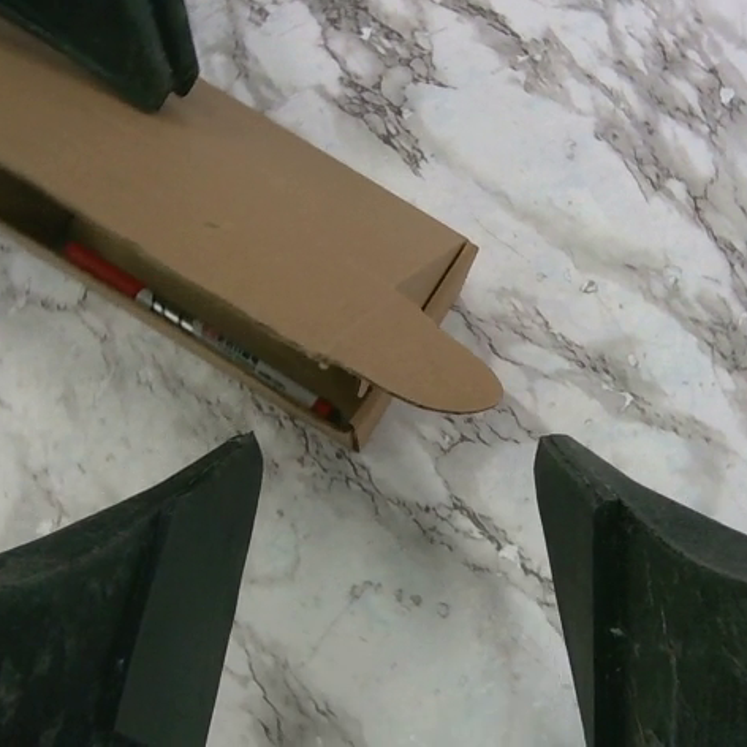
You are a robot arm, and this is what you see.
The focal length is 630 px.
### My fingers vs the marker: how far apart, left to right?
left 4.8 inches

### Quick one: lateral offset from the jaws to the box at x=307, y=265?
left 0.9 inches

### How far forward must the end effector still travel before its fingertips draw even with the marker?
4.9 inches

### Give the along-axis distance from the fingertip plane to the box.
1.8 inches

